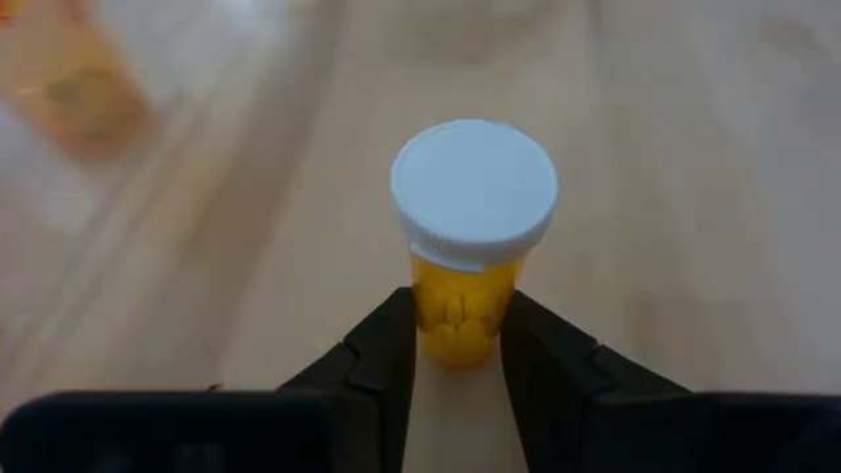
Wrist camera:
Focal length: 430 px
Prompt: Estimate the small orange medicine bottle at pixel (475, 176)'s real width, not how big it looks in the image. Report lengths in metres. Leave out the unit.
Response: 0.022

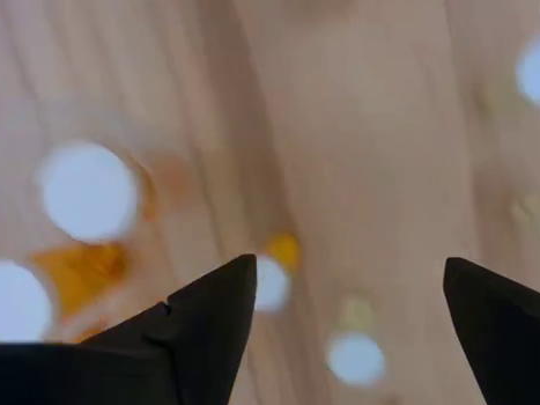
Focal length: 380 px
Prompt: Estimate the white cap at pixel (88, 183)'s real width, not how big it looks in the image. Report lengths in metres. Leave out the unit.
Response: 0.044

